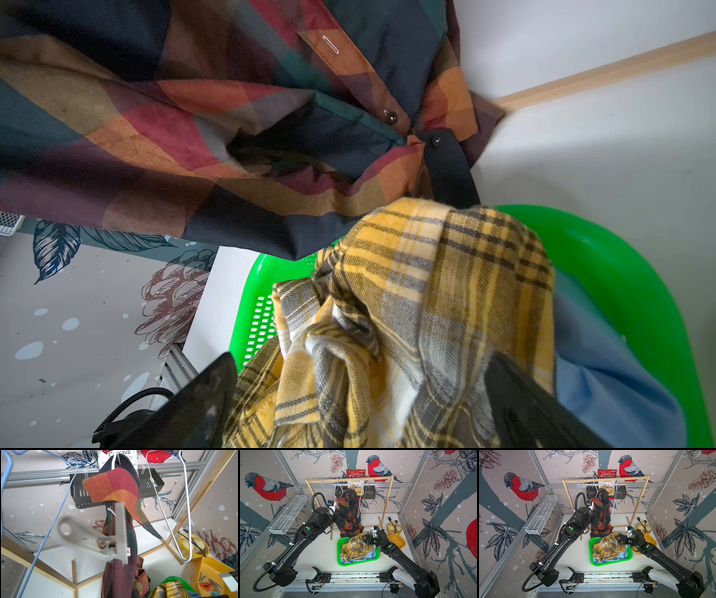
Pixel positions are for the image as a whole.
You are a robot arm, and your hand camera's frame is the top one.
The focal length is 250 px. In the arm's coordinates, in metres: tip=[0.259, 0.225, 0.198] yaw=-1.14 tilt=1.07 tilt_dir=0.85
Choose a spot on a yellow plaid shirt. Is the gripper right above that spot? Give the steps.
Yellow plaid shirt: pixel (427, 290)
Where the gripper would land: (421, 363)
Gap right in the picture ≈ 0.013 m
Gap up in the picture ≈ 0.031 m
Picture right, in the arm's axes = (cos(yaw), sin(yaw)) = (cos(-1.14), sin(-1.14)) = (0.418, -0.909)
Picture up, in the arm's axes = (-sin(yaw), cos(yaw)) = (0.909, 0.418)
Move = gap right · picture right + gap up · picture up = 0.013 · (0.418, -0.909) + 0.031 · (0.909, 0.418) = (0.034, 0.001) m
New position = tip + move = (0.259, 0.225) + (0.034, 0.001) = (0.293, 0.226) m
Length of the move = √(0.034² + 0.001²) = 0.034 m
Lined up (within 0.02 m)? 0.034 ≥ 0.02, so no
